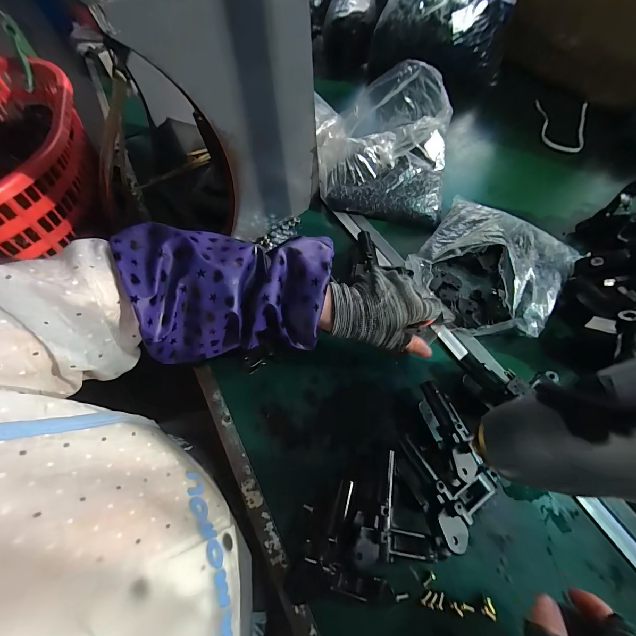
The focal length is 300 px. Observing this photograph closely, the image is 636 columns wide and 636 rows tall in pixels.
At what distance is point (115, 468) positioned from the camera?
19.9cm

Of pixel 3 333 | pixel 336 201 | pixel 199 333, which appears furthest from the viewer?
pixel 336 201

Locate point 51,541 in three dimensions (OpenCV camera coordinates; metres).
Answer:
(-0.134, 0.113, 0.150)

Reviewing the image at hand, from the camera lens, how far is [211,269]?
25.1 centimetres

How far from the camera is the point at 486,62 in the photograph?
65.2 cm

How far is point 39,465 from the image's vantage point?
167 mm

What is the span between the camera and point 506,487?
12.01 inches

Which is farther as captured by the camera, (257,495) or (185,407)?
(185,407)

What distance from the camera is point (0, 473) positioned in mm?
152

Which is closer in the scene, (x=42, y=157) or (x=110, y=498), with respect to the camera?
(x=110, y=498)

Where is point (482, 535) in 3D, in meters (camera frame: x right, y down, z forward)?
(0.158, 0.210, 0.289)

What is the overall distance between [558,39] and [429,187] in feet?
1.704

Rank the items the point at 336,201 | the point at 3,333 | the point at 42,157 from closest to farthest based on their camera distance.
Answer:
the point at 3,333
the point at 336,201
the point at 42,157

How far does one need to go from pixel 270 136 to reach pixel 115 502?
485 millimetres

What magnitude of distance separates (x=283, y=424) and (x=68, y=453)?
19.9cm

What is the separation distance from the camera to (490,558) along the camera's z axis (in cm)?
27.8

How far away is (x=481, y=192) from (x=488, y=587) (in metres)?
0.533

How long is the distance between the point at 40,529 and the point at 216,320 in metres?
0.161

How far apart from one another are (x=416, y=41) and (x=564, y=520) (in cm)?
85.0

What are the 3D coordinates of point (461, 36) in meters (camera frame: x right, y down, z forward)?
(0.293, -0.573, 0.608)

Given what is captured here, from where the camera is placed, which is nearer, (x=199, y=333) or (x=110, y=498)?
(x=110, y=498)

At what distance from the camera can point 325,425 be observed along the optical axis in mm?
337

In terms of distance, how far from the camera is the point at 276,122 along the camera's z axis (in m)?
0.437
